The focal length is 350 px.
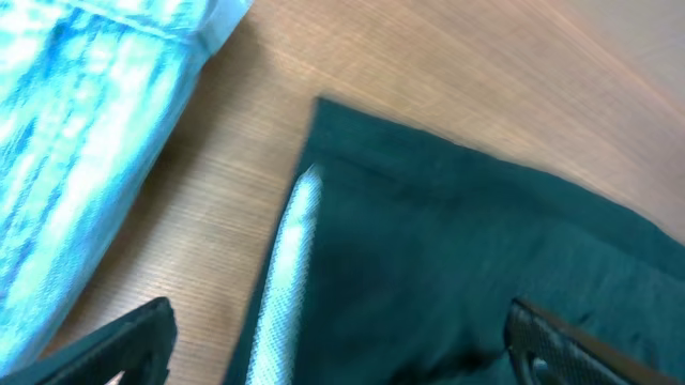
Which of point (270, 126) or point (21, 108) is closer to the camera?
point (21, 108)

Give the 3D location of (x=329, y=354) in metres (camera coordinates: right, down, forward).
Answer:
(-0.007, 0.079, 0.170)

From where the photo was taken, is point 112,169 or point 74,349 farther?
point 112,169

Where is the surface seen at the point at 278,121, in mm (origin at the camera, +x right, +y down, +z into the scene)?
(-33, -37, 179)

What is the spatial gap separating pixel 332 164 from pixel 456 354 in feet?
0.43

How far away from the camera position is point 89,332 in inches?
5.26

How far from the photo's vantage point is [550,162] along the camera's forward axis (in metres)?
0.26

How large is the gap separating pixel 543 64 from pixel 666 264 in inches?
7.99

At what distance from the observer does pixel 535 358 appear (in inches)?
3.22

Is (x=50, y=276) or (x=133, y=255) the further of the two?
(x=133, y=255)

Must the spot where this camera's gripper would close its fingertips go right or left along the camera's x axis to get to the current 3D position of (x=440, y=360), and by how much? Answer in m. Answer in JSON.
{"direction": "right", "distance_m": 0.056}

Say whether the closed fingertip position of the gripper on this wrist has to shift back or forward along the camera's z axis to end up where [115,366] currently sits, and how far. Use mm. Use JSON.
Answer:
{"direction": "back", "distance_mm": 24}

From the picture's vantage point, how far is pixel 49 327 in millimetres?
113

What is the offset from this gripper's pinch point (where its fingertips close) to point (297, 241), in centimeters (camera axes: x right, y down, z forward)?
(-2.2, -1.0, 7.8)

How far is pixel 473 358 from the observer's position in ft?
0.67

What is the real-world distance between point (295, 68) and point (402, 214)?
0.329 feet

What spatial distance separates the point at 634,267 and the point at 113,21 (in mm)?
367

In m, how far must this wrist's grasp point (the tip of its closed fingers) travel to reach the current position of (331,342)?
0.09

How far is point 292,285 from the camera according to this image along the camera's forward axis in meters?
0.17

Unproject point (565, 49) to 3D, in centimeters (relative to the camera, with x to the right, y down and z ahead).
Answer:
(18.8, -12.1, 29.0)

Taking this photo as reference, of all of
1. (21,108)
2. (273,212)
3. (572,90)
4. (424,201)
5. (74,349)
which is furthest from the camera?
(572,90)

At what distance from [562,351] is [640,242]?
29.4 centimetres

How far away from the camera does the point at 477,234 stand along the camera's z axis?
219 mm

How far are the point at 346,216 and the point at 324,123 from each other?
0.05 meters

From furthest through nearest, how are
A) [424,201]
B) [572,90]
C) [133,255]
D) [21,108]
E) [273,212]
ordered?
[572,90], [424,201], [273,212], [133,255], [21,108]

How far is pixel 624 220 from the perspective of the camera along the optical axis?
0.28 metres

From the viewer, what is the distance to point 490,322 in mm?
212
